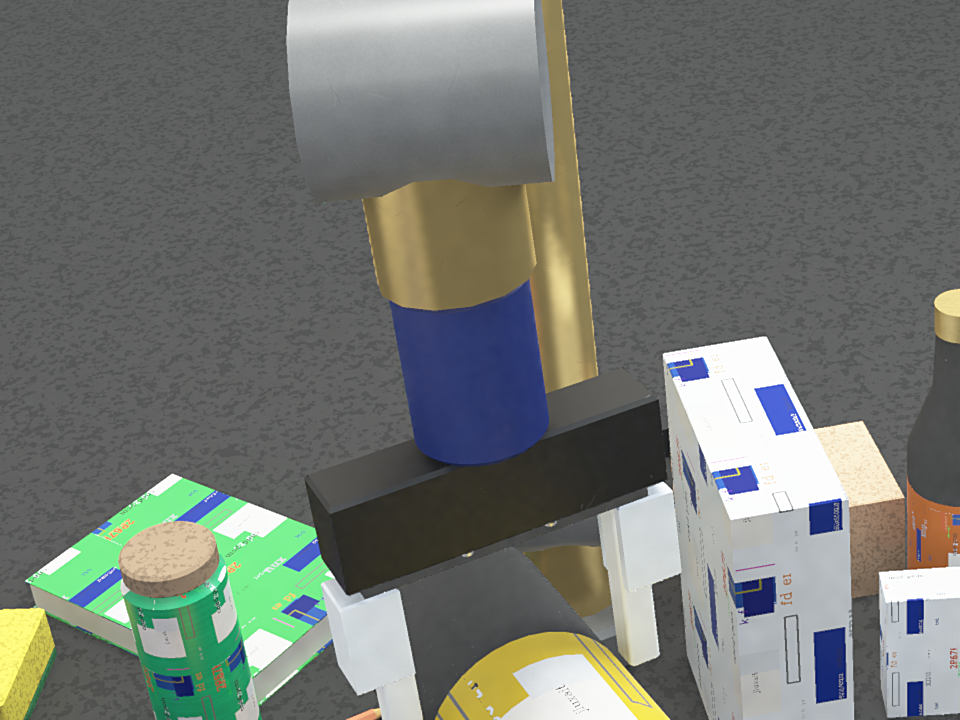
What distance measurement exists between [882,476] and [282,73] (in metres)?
1.053

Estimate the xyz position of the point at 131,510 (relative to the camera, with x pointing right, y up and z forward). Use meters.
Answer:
(-0.243, -0.105, 1.354)

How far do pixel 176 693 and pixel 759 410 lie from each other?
37.5 cm

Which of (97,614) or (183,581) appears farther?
(97,614)

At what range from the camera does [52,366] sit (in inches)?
62.53

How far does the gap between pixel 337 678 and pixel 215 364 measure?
16.51 inches

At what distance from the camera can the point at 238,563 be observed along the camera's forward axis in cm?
128.6

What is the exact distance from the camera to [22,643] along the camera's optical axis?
3.984 feet

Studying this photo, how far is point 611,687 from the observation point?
2.384ft

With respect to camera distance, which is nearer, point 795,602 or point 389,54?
point 389,54

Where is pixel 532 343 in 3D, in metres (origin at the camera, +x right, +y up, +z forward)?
(0.018, 0.006, 0.681)

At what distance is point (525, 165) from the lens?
62.4 cm

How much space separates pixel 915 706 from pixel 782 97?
2.885ft

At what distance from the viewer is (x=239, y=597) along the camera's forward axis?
1.254 meters

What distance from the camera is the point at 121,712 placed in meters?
1.206

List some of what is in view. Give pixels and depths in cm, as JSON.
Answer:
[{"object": "jar", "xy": [186, 625], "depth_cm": 109.2}]

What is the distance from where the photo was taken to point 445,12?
2.008 feet
